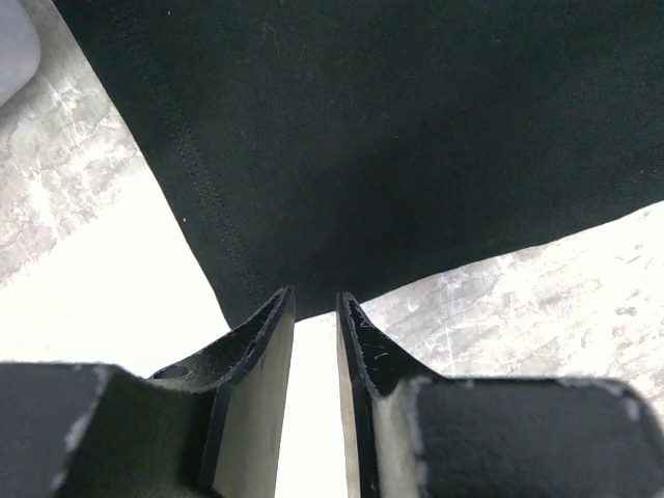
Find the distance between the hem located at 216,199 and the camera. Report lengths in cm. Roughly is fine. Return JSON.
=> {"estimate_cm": 17}
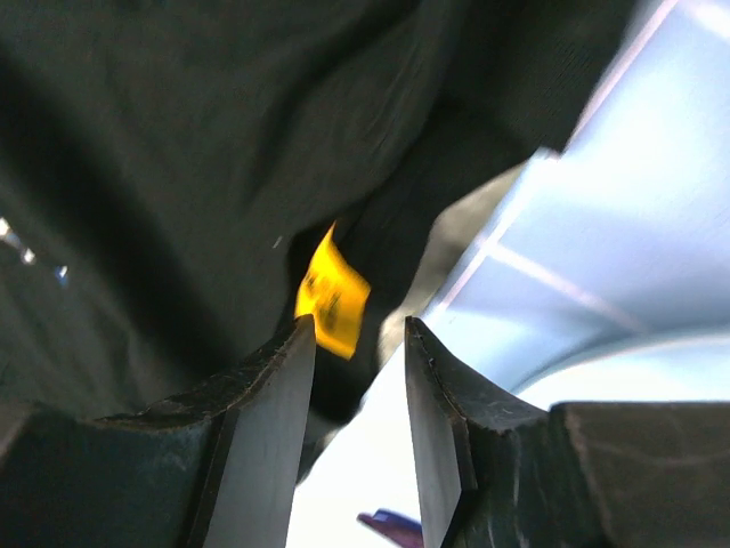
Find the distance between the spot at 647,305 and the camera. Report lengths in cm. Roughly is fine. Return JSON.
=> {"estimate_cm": 15}
